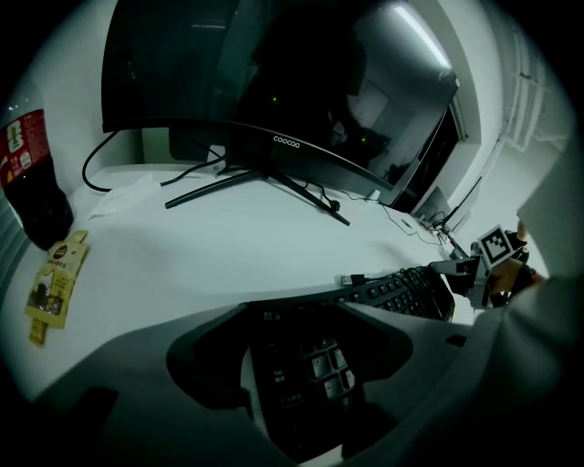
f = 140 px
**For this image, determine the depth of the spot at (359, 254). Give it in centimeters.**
22.6cm

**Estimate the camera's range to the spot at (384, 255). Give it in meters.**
0.255m

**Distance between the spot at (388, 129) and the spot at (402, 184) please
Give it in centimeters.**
40.2cm

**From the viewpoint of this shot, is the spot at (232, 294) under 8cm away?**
No

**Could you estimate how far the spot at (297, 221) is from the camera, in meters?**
0.234m

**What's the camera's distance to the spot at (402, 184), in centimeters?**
46.8cm

